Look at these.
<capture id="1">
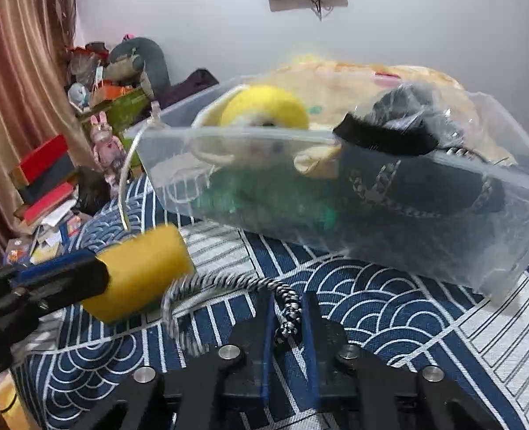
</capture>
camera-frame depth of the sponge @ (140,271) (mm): 126
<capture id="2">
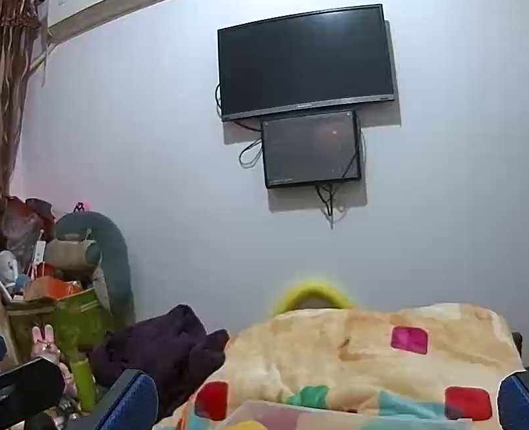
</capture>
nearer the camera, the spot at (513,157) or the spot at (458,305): spot at (458,305)
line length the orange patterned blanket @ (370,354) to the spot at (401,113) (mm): 1107
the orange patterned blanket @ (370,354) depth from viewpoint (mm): 797
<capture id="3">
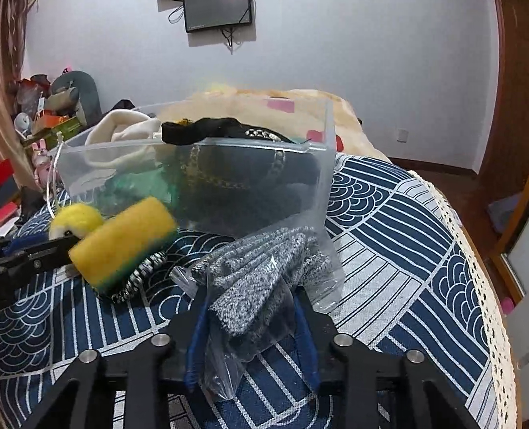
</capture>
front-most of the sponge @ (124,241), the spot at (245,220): sponge @ (124,241)
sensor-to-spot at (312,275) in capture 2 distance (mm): 1721
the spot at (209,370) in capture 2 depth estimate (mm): 880
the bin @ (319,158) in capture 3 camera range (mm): 117
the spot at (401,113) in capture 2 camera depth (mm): 1577
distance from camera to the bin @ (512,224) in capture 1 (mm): 77
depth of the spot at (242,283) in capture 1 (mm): 147
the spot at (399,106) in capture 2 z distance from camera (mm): 1577
